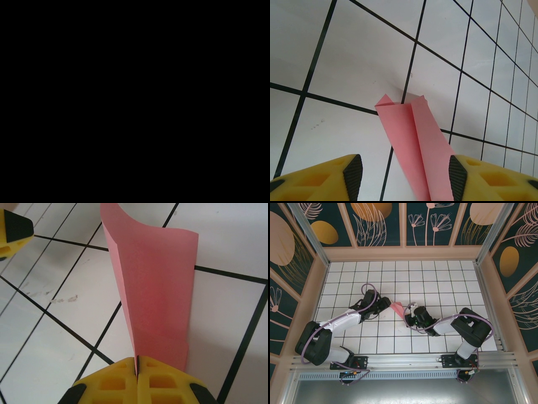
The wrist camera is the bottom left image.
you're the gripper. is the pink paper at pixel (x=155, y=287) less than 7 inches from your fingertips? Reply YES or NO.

YES

